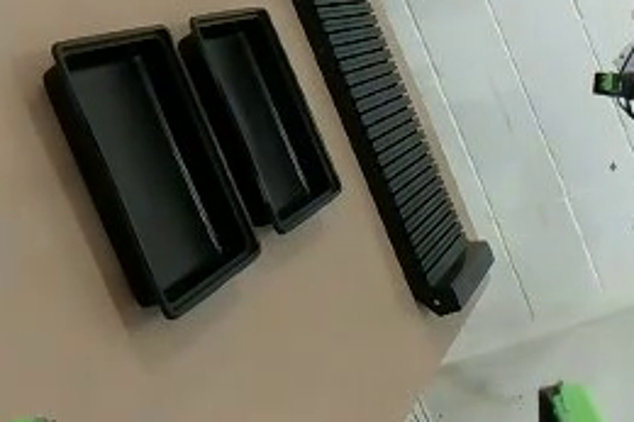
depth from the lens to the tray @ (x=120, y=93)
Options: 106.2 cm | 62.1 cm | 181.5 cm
62.1 cm
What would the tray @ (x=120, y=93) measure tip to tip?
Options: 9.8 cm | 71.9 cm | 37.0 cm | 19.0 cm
19.0 cm
